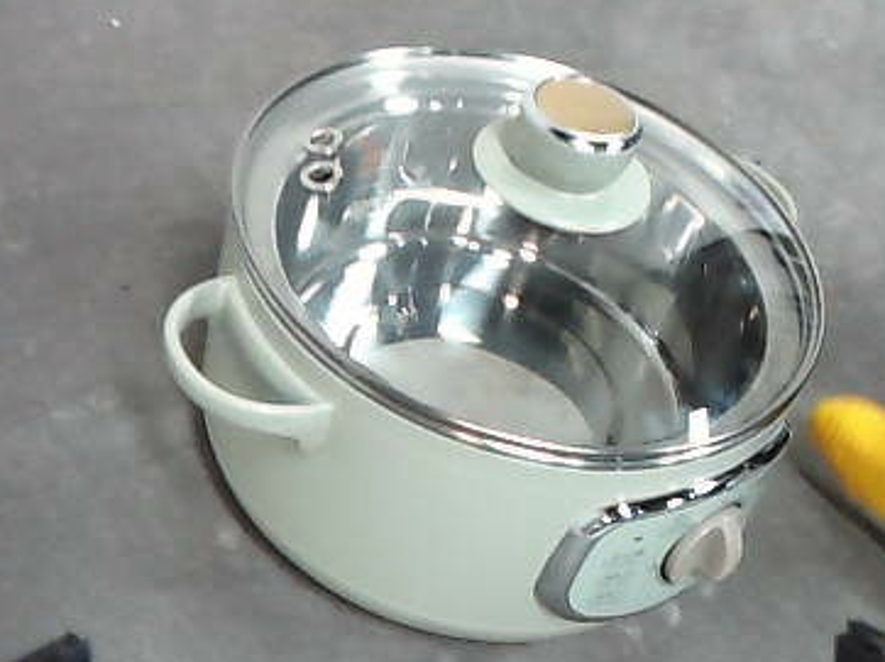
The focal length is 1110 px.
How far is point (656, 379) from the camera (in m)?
0.532
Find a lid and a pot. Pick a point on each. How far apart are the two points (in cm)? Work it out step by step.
Lid: pixel (465, 316), depth ≈ 55.8 cm
Pot: pixel (514, 318), depth ≈ 55.6 cm
Difference in the image plane ≈ 2.5 cm
Depth difference = 55.8 - 55.6 = 0.2 cm
Straight-line distance = √(difference in the image plane² + depth difference²) = √(2.5² + 0.2²) = 2.5 cm
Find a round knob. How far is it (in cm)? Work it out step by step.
Position in the image: (705, 555)
Opposite edges: (667, 581), (742, 531)
Size in pixels = √((742 - 667)² + (581 - 531)²) = 90 px
True size ≈ 3.4 cm
Distance from the camera = focal length × true size / size in pixels = 1110 × 3.4 / 90 = 41.9 cm
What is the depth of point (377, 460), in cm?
38.1
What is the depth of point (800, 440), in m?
0.600
